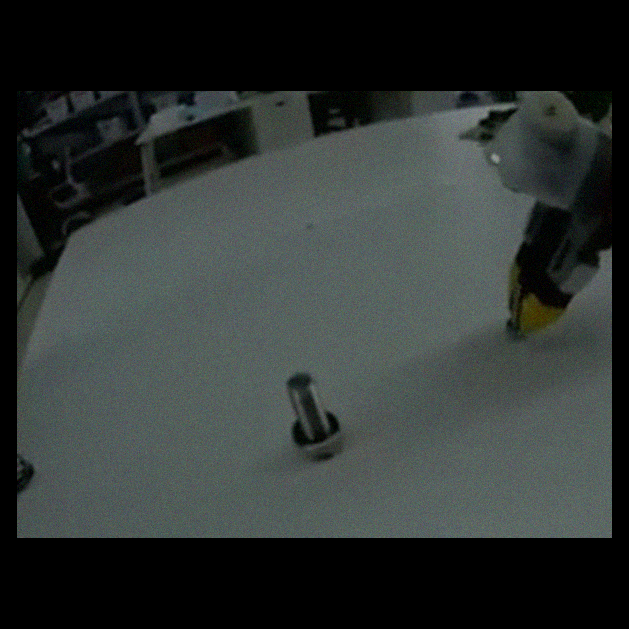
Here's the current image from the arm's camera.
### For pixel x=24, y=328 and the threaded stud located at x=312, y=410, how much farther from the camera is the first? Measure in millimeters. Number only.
2232

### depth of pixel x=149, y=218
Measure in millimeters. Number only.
888

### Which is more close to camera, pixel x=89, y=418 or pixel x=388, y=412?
pixel x=388, y=412

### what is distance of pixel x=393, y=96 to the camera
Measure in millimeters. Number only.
3041

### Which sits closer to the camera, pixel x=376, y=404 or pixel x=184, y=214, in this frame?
pixel x=376, y=404

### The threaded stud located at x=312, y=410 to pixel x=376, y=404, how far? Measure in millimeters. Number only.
70

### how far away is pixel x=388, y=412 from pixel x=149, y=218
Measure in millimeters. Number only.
770

